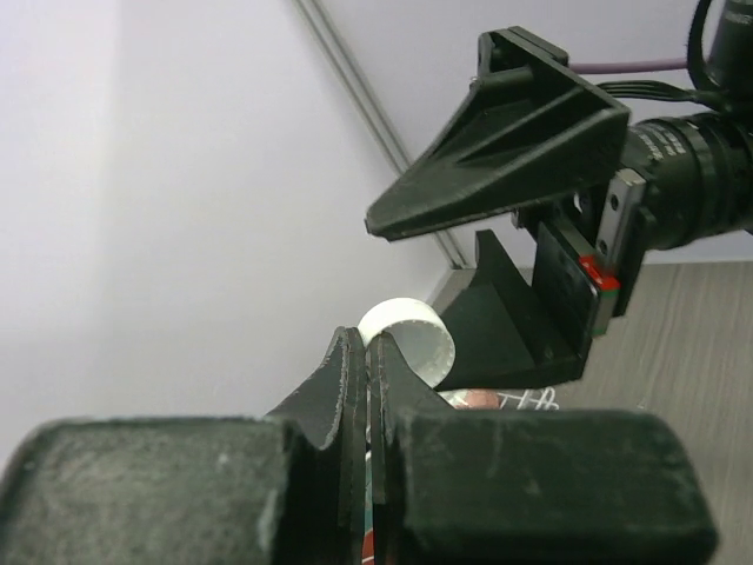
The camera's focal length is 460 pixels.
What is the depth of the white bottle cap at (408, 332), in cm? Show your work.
Actual span ≈ 3.2 cm
Opposite edges: (371, 309), (453, 360)
Span in pixels = √((453 − 371)² + (360 − 309)²) = 97 px
Distance = focal length × actual span ÷ span in pixels = 460 × 3.2 ÷ 97 = 15.2 cm
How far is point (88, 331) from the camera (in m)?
0.544
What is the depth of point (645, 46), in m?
0.531
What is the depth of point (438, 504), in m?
0.033
